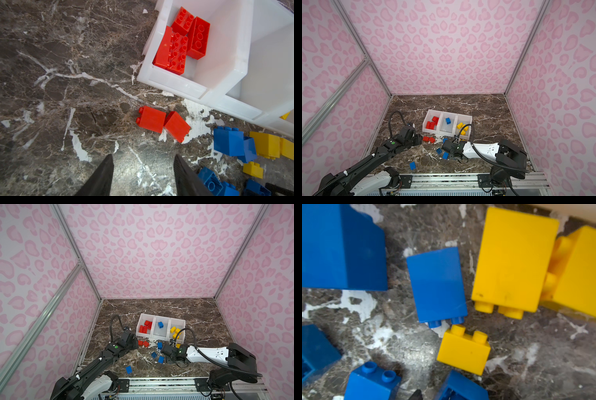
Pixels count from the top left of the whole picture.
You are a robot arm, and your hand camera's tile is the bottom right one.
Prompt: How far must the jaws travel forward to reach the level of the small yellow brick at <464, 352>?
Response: 0.006 metres.

